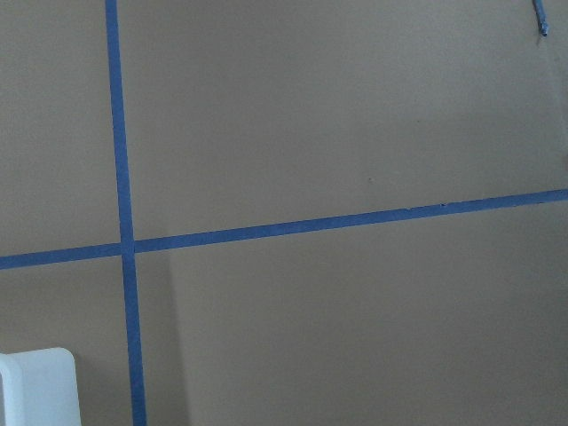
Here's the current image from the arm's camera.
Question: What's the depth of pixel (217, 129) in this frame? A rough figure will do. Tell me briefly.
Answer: Maybe 35 cm.

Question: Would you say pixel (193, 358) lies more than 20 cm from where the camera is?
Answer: Yes

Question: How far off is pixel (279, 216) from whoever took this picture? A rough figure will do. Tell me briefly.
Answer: Looks like 34 cm.

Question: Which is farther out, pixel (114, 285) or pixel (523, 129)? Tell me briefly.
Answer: I think pixel (523, 129).

